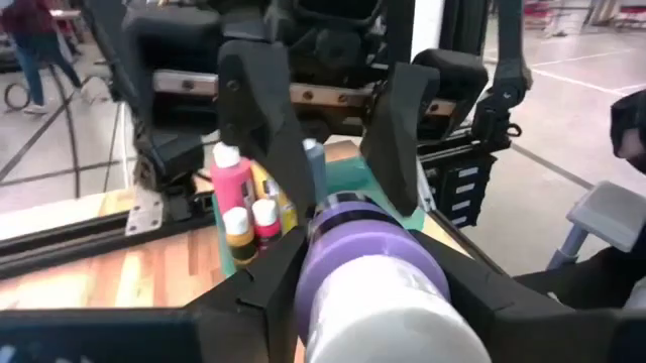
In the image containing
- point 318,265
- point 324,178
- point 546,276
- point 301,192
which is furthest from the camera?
point 546,276

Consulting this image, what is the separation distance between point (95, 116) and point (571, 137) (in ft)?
13.90

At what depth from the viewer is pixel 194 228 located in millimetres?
509

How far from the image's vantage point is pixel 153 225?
491 mm

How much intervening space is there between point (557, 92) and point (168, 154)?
397.0 centimetres

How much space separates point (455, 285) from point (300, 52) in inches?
5.51

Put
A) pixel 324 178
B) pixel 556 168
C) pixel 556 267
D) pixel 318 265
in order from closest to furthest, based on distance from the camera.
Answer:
pixel 318 265 → pixel 324 178 → pixel 556 267 → pixel 556 168

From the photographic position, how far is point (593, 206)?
0.56m

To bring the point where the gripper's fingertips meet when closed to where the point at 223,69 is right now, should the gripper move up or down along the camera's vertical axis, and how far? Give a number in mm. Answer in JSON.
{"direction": "up", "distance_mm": 69}

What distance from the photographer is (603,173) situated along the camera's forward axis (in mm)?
2088

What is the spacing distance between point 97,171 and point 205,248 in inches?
93.02

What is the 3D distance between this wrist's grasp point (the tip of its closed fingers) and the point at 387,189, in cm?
5.2

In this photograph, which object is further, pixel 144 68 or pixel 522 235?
pixel 522 235

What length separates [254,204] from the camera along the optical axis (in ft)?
1.28

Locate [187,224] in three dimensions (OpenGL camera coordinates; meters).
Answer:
(-0.213, -0.061, -0.502)

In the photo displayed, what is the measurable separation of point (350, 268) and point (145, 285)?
446 millimetres

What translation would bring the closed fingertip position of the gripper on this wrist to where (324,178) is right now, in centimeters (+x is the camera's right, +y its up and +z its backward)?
(-1.2, 2.7, -33.1)

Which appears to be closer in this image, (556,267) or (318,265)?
(318,265)

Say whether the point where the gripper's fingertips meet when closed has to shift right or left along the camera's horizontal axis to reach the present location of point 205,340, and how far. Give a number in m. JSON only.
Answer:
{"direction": "left", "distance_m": 0.024}

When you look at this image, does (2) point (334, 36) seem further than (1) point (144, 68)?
Yes

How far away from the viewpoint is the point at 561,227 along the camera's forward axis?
1.69m

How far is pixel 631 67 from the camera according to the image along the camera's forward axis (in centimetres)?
387.7

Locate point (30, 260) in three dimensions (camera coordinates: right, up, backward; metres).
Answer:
(-0.408, -0.105, -0.447)

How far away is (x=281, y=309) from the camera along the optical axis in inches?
2.76

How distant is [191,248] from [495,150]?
60.7cm

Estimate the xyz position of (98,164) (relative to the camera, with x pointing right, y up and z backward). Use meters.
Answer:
(-1.690, 0.146, -2.407)

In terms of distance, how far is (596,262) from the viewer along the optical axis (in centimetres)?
71.6
